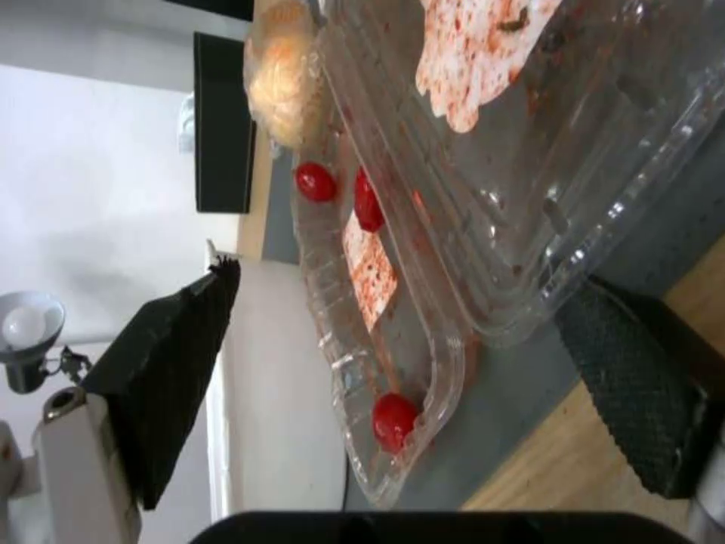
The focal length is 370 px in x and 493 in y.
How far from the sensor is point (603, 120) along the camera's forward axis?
0.11 metres

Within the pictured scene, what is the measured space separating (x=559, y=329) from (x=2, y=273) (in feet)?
3.30

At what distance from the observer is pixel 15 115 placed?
601mm

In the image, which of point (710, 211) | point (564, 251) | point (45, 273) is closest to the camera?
point (710, 211)

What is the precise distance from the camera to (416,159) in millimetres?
190

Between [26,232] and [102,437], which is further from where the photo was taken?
[26,232]

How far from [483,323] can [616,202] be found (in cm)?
5.9

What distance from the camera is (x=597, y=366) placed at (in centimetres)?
9.6

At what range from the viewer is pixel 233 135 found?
2.076 feet

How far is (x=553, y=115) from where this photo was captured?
0.407ft

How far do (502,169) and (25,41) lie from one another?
811 mm

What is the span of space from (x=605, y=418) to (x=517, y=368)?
0.05m

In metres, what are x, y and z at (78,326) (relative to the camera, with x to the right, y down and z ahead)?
(-0.689, 0.099, 0.876)

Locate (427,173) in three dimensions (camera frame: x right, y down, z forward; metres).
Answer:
(0.032, -0.037, 0.184)

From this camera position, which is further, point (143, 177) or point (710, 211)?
point (143, 177)

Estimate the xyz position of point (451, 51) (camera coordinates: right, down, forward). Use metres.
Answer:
(0.039, -0.074, 0.163)

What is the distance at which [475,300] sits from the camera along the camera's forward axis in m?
0.15

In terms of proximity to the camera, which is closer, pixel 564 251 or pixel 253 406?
pixel 564 251

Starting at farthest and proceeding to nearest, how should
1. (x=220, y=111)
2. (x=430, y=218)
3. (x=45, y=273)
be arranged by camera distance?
(x=45, y=273)
(x=220, y=111)
(x=430, y=218)

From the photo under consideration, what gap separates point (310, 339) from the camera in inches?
11.64

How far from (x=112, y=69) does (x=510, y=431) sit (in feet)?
2.59

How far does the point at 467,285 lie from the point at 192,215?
80.2 cm

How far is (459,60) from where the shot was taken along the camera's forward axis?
6.23 inches
